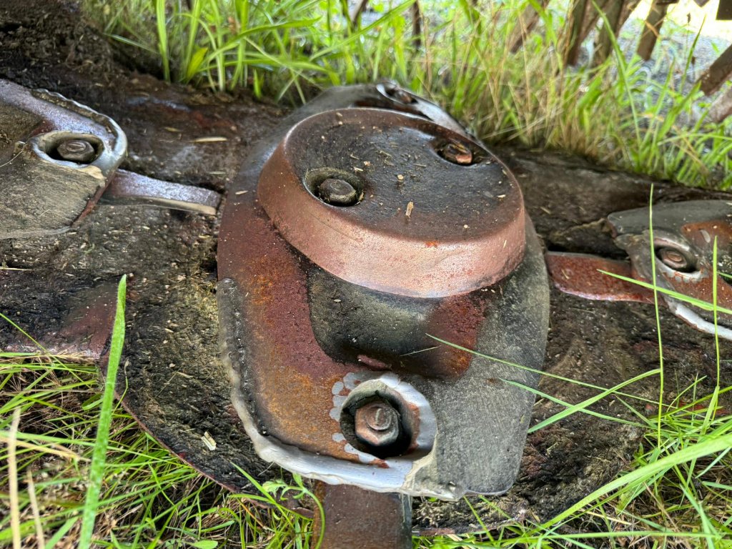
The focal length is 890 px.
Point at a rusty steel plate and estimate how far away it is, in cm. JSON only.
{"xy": [395, 203], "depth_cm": 52.0}
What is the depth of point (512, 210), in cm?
53.7
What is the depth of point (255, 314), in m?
0.50
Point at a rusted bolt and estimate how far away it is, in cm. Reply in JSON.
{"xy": [377, 424], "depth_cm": 45.9}
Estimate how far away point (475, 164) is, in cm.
56.7
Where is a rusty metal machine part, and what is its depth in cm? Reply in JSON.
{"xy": [377, 321], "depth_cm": 50.8}
